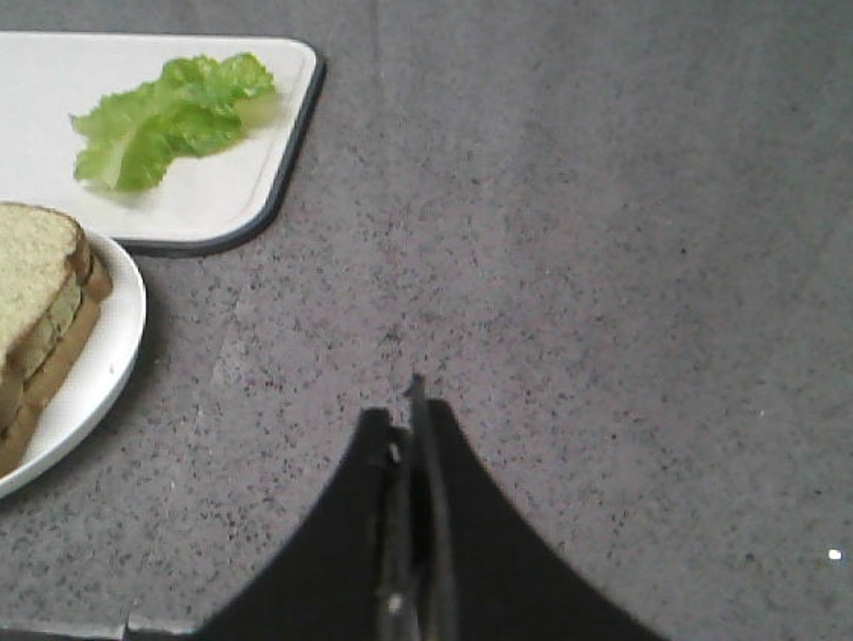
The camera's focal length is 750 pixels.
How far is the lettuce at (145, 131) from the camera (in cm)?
48.2
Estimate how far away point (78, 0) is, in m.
0.66
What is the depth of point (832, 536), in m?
0.29
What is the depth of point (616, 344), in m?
0.36
